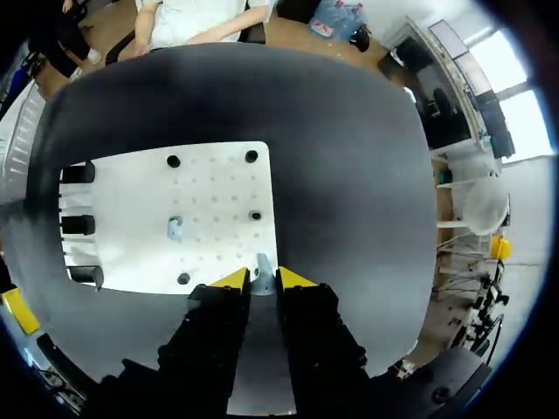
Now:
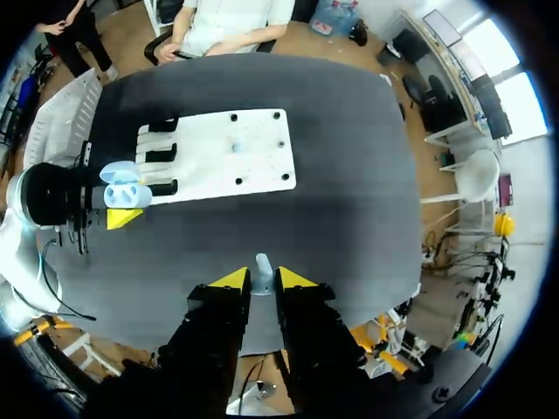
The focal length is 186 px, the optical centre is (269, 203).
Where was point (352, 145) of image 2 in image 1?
[371, 201]
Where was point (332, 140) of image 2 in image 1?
[344, 196]
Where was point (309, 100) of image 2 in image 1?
[312, 123]
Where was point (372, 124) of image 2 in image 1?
[398, 162]
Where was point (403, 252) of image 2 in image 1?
[406, 322]
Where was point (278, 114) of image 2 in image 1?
[254, 153]
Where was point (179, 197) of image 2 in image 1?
[109, 287]
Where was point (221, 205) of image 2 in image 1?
[164, 305]
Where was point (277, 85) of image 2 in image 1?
[258, 94]
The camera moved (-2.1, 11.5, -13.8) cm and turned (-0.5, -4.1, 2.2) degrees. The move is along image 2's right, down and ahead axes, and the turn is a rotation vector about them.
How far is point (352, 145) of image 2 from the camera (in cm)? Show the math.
Match in image 1: (371, 201)
Lens distortion: too large to triangulate
Depth by eye ~ 35.7 cm
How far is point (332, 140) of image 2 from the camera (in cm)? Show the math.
Match in image 1: (344, 196)
Lens distortion: too large to triangulate
Depth by eye ~ 34.9 cm
